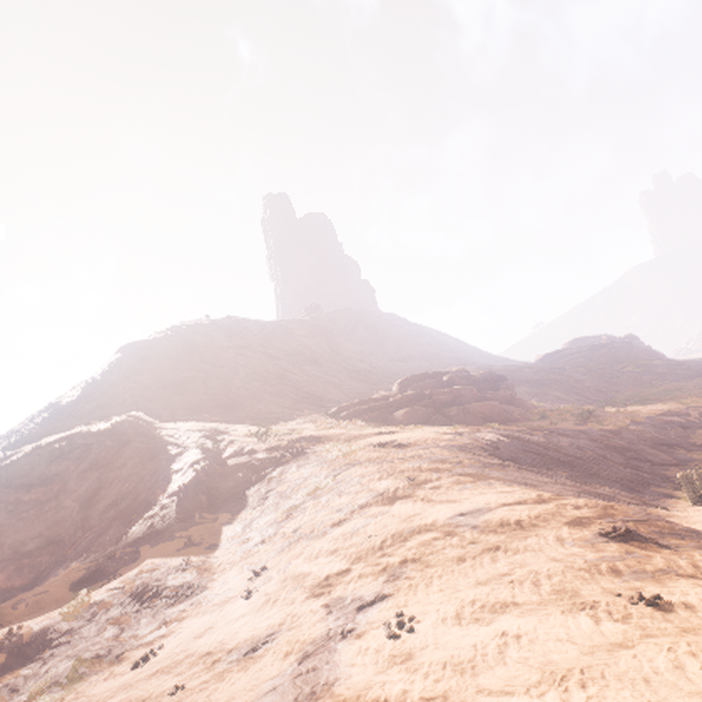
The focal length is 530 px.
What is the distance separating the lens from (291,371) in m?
48.4

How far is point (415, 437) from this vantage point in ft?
72.2

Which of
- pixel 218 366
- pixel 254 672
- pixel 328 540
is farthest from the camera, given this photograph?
pixel 218 366

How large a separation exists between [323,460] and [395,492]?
17.7 feet

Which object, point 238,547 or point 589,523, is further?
point 238,547

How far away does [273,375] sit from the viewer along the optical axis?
4416 cm

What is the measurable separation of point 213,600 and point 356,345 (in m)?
58.7

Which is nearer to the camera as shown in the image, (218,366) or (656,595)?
(656,595)

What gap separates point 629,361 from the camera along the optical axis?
62.1 m

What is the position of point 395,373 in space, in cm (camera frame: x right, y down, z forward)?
(498, 276, 6470)

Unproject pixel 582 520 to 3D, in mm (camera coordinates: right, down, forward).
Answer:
(4804, 3581, 11846)

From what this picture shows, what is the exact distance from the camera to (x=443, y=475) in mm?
16746

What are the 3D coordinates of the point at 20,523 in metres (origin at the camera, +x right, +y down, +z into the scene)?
(-15.13, 7.94, 23.40)

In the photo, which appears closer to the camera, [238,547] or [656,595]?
[656,595]

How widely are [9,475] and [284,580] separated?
19.8 meters

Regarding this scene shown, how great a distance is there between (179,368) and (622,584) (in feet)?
121

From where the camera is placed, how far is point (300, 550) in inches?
578

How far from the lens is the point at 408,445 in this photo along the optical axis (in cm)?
2071

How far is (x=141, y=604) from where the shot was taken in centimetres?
1506

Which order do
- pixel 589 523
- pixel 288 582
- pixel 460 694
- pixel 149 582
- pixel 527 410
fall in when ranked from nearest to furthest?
pixel 460 694 < pixel 589 523 < pixel 288 582 < pixel 149 582 < pixel 527 410

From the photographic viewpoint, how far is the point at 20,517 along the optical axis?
23626 mm

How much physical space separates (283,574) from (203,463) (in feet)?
35.2

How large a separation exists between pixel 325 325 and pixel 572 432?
4633 cm
